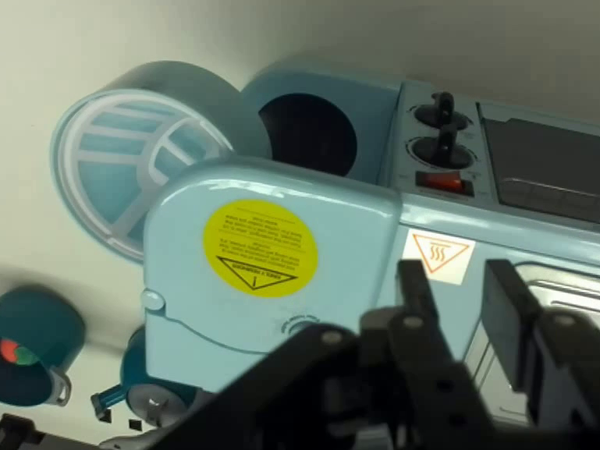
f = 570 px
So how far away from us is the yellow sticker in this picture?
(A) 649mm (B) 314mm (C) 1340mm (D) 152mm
(B) 314mm
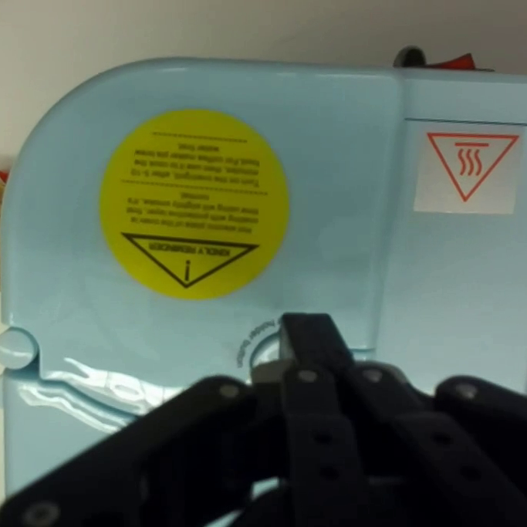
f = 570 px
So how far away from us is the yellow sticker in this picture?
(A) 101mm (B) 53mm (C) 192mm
(C) 192mm
